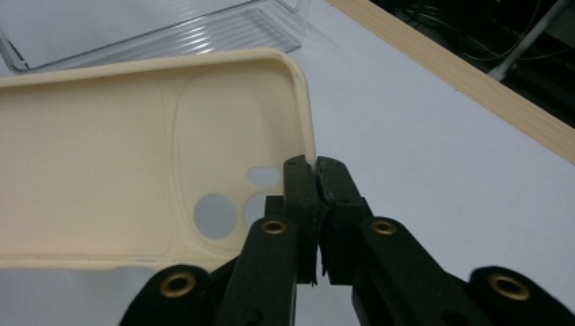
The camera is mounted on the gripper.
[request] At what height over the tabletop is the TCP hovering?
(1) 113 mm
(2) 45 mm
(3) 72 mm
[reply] (1) 113 mm
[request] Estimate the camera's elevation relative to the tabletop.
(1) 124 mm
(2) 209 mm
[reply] (2) 209 mm
